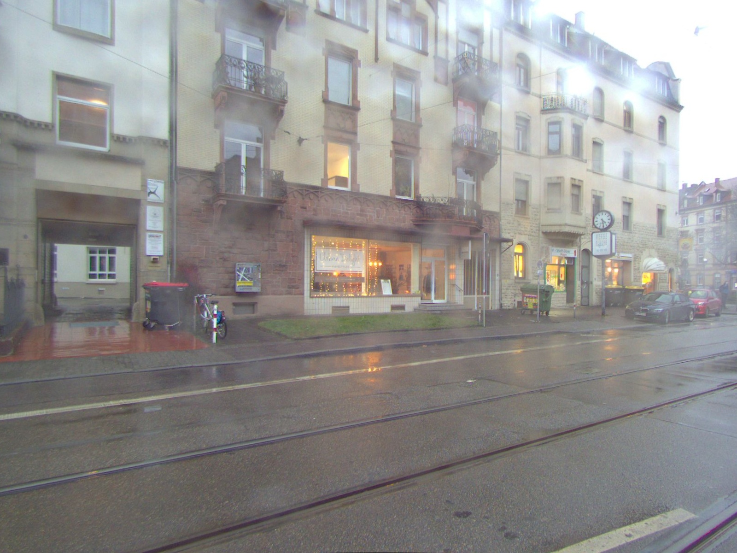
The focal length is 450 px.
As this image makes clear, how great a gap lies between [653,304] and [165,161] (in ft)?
70.8

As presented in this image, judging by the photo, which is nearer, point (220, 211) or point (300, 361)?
point (220, 211)

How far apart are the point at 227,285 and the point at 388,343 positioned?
7.68 meters

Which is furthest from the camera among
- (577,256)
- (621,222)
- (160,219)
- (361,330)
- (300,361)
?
(621,222)

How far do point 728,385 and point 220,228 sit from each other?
1496 centimetres

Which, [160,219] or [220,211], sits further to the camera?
[220,211]

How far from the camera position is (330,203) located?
62.2 feet

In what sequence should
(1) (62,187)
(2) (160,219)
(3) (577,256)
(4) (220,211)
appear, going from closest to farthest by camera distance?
(1) (62,187) < (2) (160,219) < (4) (220,211) < (3) (577,256)

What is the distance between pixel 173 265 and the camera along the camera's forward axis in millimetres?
15570

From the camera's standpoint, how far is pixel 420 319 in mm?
15005

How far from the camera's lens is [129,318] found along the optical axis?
1493cm

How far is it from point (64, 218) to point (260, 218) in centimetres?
614

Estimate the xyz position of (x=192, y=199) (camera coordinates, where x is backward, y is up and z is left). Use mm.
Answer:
(-16057, 2563, 6139)

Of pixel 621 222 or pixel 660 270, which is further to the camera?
pixel 660 270

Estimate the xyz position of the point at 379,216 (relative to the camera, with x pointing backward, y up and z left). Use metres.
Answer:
(-20.35, 2.57, -0.49)

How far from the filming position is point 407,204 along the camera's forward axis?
21131 mm

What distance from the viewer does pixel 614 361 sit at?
855 centimetres

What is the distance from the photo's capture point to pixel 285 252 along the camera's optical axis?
17.9m

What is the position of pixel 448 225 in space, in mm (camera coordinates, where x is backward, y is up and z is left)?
(-21587, 2366, -3826)

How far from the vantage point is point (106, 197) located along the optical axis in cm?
1521

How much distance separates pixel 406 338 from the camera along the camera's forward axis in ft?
39.2

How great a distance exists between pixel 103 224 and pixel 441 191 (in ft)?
47.5

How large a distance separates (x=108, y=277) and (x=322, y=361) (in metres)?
24.0
